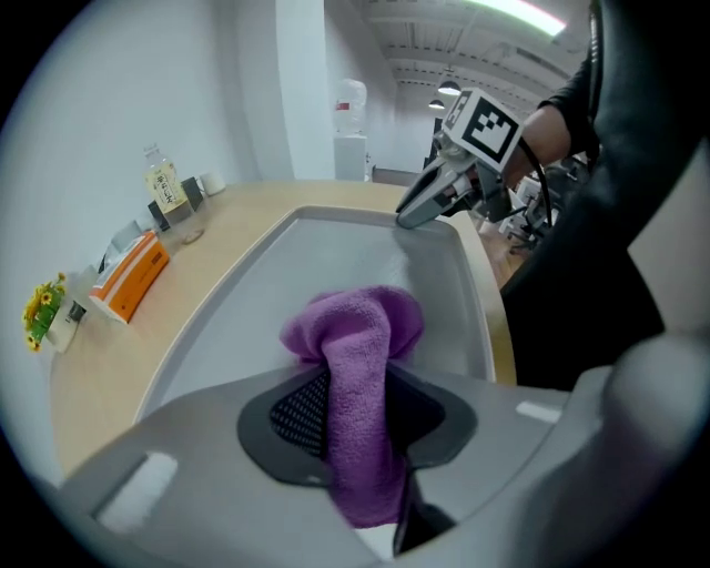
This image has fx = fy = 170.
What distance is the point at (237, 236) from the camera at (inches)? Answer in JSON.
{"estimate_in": 10.6}
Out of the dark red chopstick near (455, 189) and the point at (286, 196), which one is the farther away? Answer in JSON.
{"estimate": null}
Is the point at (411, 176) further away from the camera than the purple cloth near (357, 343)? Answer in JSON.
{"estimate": true}
